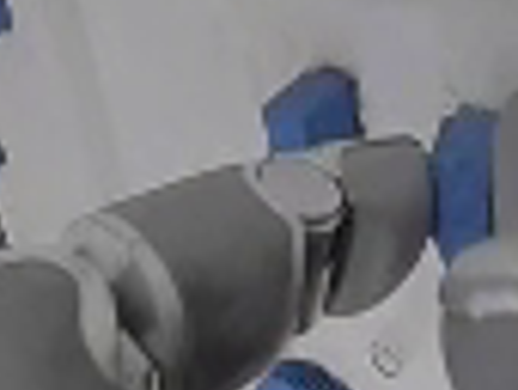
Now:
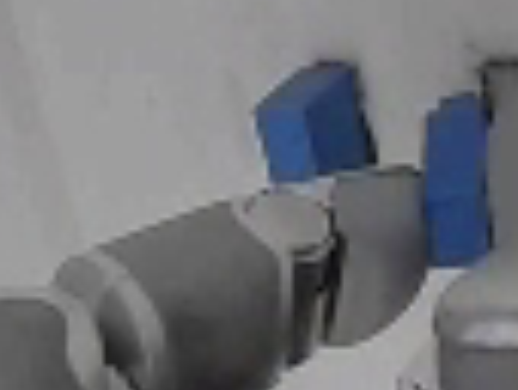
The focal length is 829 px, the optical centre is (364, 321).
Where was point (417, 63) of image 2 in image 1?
[409, 89]
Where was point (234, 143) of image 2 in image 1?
[249, 120]
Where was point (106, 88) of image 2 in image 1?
[145, 34]
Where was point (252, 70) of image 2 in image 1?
[269, 59]
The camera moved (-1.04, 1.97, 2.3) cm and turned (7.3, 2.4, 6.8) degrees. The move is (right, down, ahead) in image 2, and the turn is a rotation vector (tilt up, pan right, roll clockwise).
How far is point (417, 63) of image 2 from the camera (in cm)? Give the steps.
Same point in image 1: (409, 89)
Lens distortion: too large to triangulate
Depth ≈ 14.1 cm
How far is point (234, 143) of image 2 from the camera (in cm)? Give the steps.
Same point in image 1: (249, 120)
Lens distortion: too large to triangulate
Depth ≈ 17.7 cm
